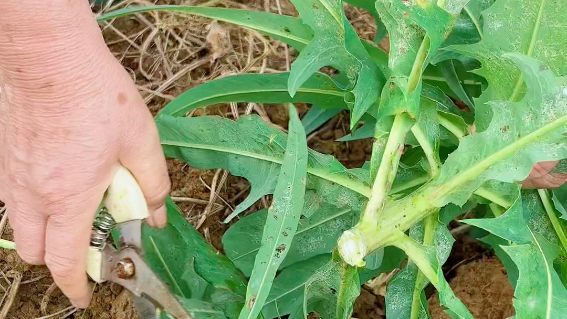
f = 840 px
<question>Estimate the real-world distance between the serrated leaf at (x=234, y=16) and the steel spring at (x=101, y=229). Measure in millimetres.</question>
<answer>I get 188mm.</answer>
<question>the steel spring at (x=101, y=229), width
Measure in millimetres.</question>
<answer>12mm</answer>
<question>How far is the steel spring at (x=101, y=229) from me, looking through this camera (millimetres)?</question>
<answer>I'd say 517mm.</answer>
